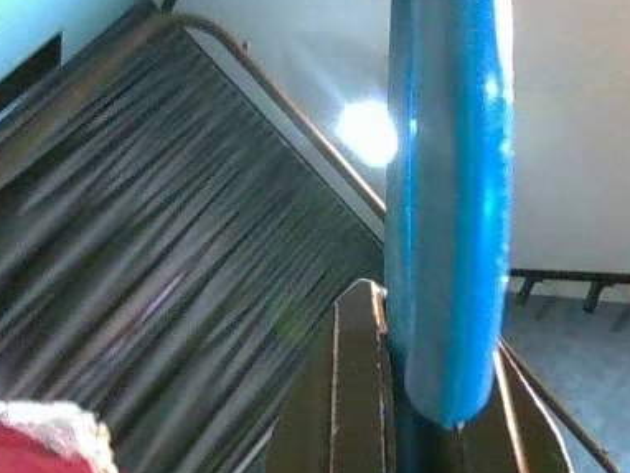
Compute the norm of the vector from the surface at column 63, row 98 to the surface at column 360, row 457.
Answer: about 81.5 cm
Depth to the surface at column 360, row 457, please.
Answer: about 7.1 cm
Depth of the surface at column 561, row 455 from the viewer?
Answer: about 7.1 cm
